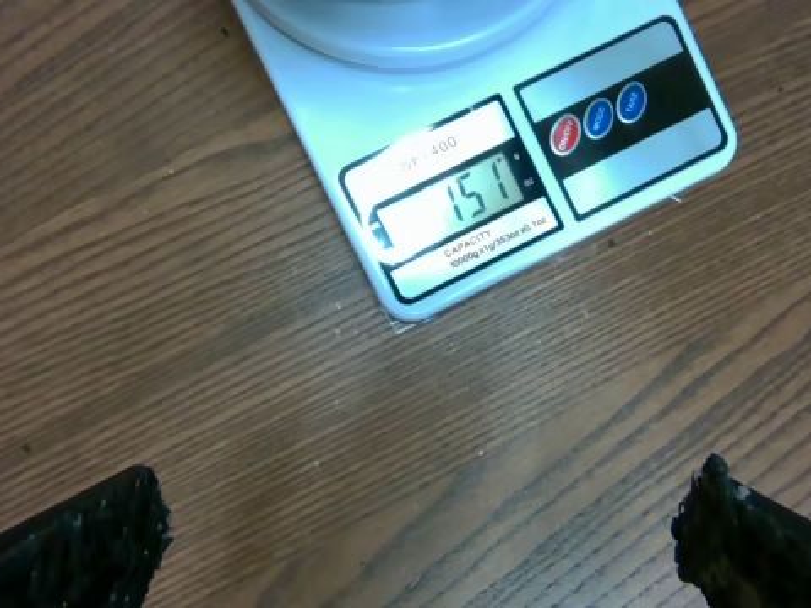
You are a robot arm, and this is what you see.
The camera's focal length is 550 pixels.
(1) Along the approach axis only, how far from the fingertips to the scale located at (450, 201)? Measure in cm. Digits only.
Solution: 12.9
